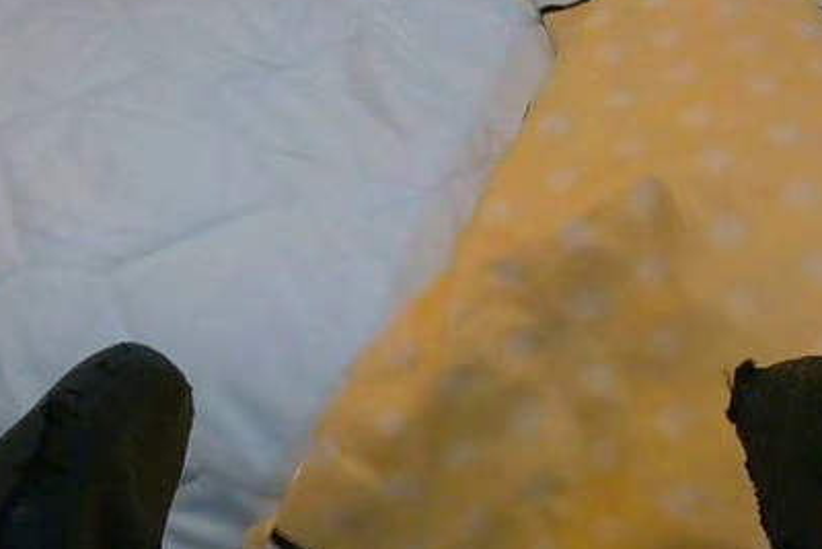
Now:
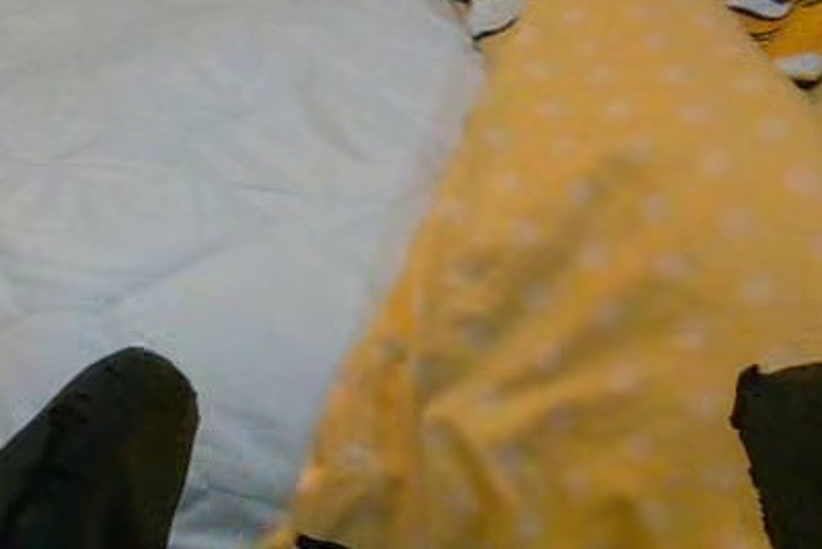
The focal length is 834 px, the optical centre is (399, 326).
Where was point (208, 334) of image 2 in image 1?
[218, 309]
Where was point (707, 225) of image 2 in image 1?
[770, 264]
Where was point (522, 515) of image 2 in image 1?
[526, 547]
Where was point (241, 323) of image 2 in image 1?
[254, 302]
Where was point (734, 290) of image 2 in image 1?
[790, 342]
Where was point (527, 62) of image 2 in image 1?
[594, 52]
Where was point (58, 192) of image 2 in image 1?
[80, 134]
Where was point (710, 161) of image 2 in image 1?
[782, 192]
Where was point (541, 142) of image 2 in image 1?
[598, 147]
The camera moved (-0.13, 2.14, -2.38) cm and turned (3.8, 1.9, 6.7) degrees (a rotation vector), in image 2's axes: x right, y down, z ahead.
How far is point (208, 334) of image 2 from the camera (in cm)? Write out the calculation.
Same point in image 1: (218, 309)
Lens distortion: small
Without the rotation = (218, 309) rotated by (-3.8, -1.9, -6.7) degrees = (191, 387)
Disparity in y = 387 - 334 = 53 px
Pixels from centre = 387 - 326 = 61 px
Depth = (focal length * move down - pixels from centre * move ahead) / disparity = (834 * 2.14 - 61 * (-2.38)) / 53 = (1784.76 - (-145.18)) / 53 = 1929.94 / 53 = 36.4 cm
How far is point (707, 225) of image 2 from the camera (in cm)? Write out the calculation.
Same point in image 1: (770, 264)
Lens distortion: small
Without the rotation = (770, 264) rotated by (-3.8, -1.9, -6.7) degrees = (730, 279)
Disparity in y = 279 - 225 = 54 px
Pixels from centre = 279 - 326 = -47 px
Depth = (focal length * move down - pixels from centre * move ahead) / disparity = (834 * 2.14 - (-47) * (-2.38)) / 54 = (1784.76 - 111.86) / 54 = 1672.9 / 54 = 31.0 cm
